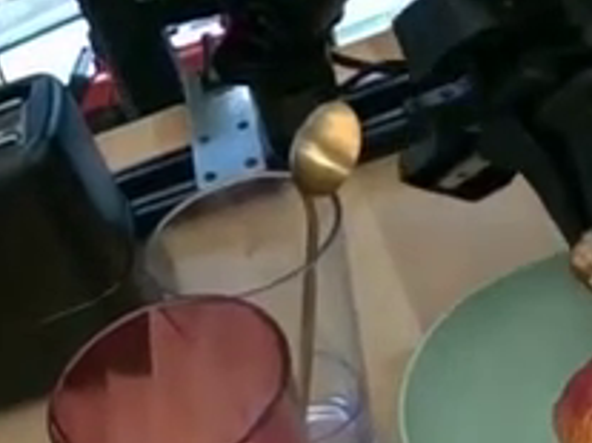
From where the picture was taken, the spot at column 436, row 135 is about 50 centimetres away.
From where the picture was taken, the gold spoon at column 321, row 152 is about 41 centimetres away.
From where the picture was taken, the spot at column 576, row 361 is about 47 centimetres away.
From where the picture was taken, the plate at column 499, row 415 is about 46 centimetres away.
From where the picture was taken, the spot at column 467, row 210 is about 61 centimetres away.
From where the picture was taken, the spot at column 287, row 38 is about 60 centimetres away.
